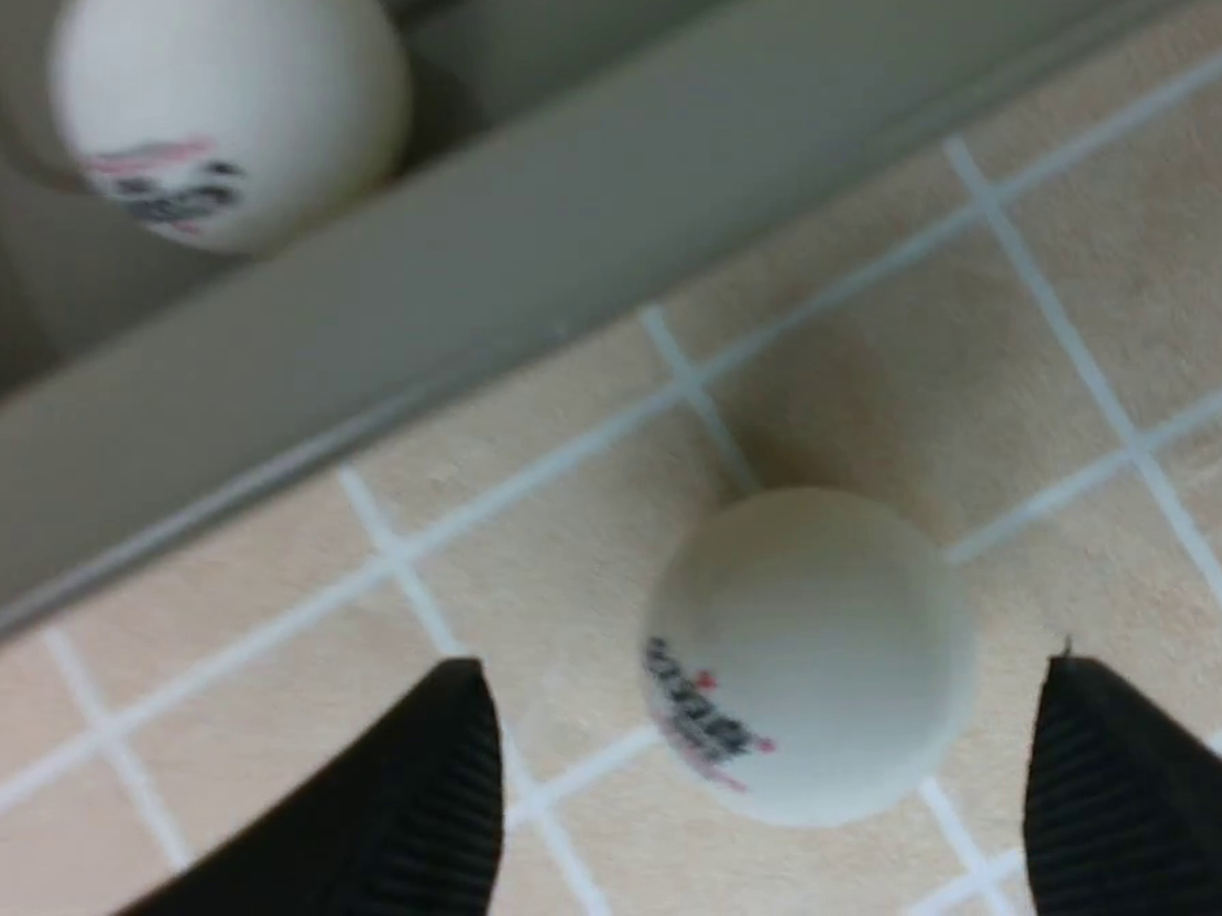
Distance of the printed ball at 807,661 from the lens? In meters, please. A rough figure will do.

0.13

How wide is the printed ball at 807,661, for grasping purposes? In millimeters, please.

36

